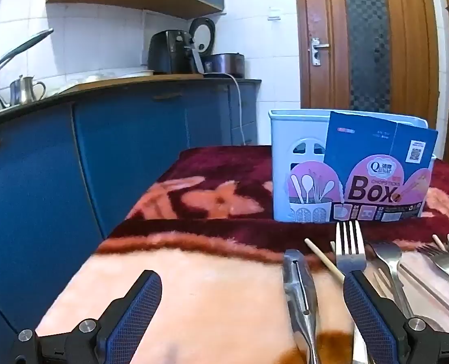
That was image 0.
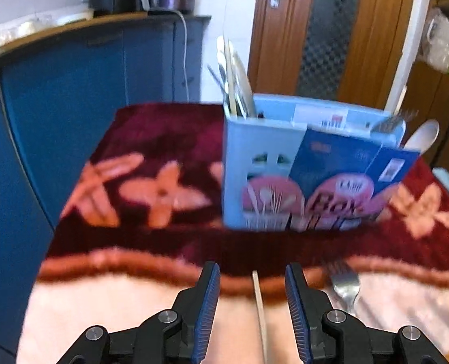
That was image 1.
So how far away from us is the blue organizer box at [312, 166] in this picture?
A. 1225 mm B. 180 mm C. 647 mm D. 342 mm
B. 180 mm
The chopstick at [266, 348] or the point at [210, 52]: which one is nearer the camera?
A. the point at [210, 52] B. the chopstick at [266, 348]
B. the chopstick at [266, 348]
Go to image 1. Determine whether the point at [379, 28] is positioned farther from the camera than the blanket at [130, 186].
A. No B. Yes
B. Yes
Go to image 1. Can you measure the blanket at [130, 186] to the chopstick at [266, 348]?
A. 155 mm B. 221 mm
B. 221 mm
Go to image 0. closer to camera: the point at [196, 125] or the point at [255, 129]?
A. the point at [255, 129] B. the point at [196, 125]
B. the point at [196, 125]
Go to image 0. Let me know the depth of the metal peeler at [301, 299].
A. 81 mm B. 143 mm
B. 143 mm
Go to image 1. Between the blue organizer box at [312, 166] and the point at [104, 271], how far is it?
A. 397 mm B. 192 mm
B. 192 mm
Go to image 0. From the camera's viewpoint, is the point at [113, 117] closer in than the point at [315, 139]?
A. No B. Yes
A. No
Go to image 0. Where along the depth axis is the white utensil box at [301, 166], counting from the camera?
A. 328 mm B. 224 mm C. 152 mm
B. 224 mm
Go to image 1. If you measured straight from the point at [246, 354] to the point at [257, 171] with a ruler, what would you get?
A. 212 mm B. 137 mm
B. 137 mm
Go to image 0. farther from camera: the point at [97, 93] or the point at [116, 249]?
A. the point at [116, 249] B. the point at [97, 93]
B. the point at [97, 93]
